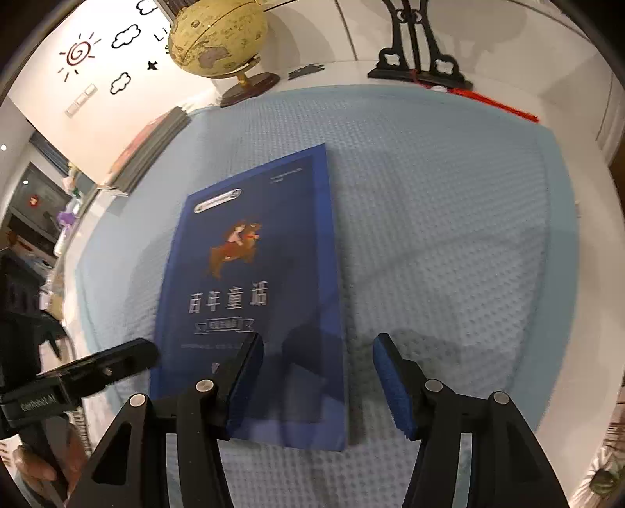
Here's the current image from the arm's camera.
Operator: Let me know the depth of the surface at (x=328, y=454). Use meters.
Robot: 0.11 m.
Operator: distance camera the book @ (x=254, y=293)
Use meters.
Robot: 0.16 m.
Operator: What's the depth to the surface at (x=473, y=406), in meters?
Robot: 0.06 m.
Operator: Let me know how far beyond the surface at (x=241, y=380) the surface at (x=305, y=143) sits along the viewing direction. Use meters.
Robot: 0.13 m.
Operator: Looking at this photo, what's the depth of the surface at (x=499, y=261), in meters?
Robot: 0.11 m.
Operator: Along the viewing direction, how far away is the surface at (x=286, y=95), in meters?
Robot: 0.30 m.
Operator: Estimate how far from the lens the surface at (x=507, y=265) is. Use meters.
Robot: 0.11 m.
